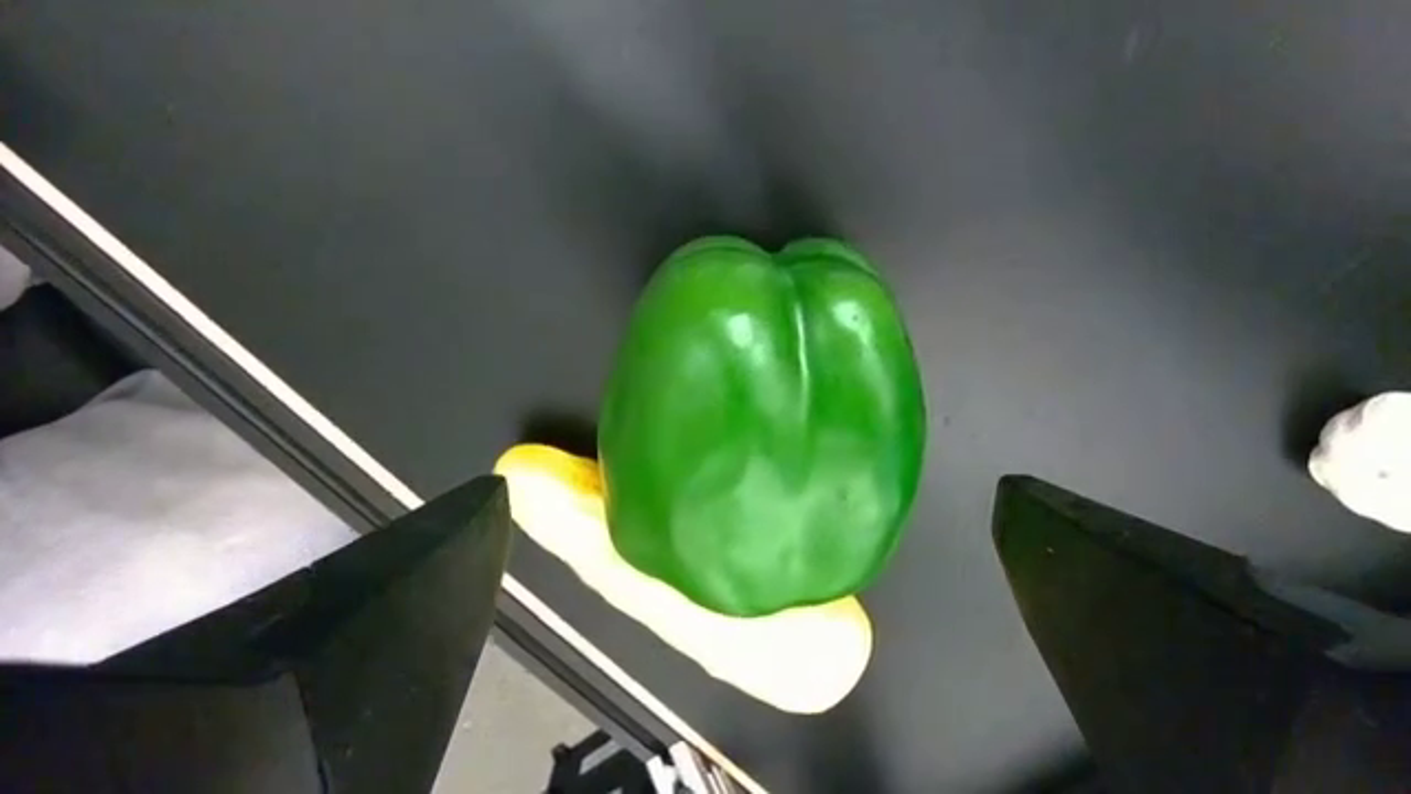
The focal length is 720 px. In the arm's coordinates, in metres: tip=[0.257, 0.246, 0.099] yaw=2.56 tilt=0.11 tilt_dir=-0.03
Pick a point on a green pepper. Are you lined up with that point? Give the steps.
Green pepper: at (763, 424)
Going straight down, the gripper lands at: (774, 419)
Error right in the image ≈ -0.002 m
Error up in the image ≈ -0.001 m
Image right, in the arm's axes = (cos(yaw), sin(yaw)) = (cos(2.56), sin(2.56)) = (-0.836, 0.549)
Image up, in the arm's axes = (-sin(yaw), cos(yaw)) = (-0.549, -0.836)
Move = error right × image right + error up × image up = -0.002 × (-0.836, 0.549) + (-0.001) × (-0.549, -0.836) = (0.002, 0.000) m
New position = tip + move = (0.257, 0.246) + (0.002, 0.000) = (0.259, 0.246) m
Distance to move = √(0.002² + 0.000²) = 0.002 m
Lined up (within 0.02 m)? 0.002 < 0.02, so yes
